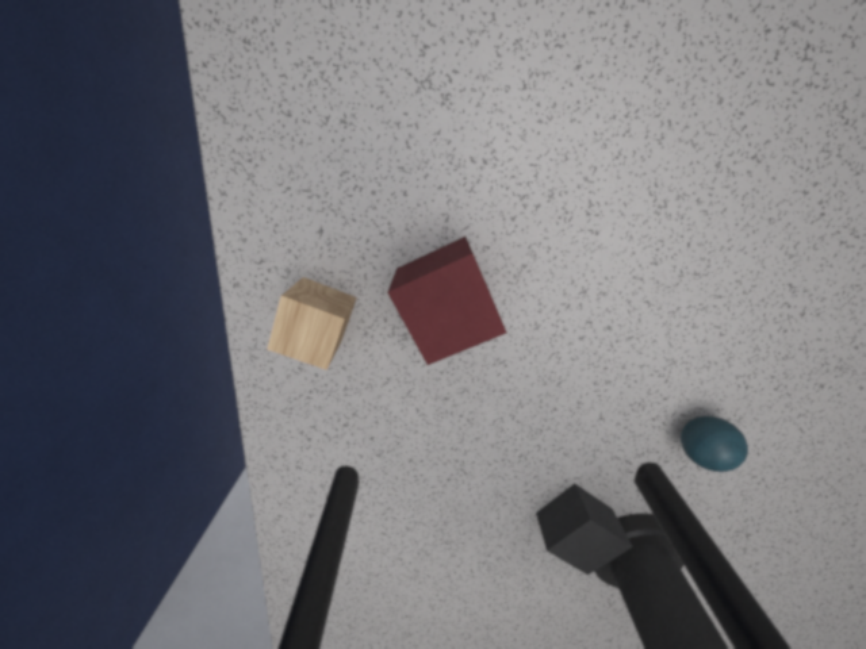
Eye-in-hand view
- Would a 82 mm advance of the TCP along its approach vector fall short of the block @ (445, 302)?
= Yes.
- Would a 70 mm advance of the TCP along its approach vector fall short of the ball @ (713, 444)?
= Yes.
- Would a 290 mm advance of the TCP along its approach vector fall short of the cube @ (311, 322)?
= No.
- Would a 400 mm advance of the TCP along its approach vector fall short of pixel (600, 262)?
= No.
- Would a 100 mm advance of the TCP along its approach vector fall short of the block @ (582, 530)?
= Yes.
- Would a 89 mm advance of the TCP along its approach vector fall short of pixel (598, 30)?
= Yes.
